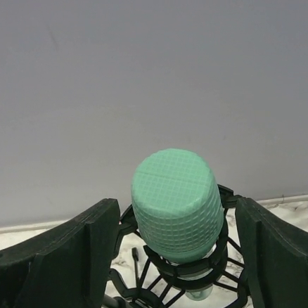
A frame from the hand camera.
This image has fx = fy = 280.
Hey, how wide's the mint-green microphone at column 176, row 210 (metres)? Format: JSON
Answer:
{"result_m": 0.037}
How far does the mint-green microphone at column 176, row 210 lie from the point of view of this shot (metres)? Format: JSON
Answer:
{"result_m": 0.110}
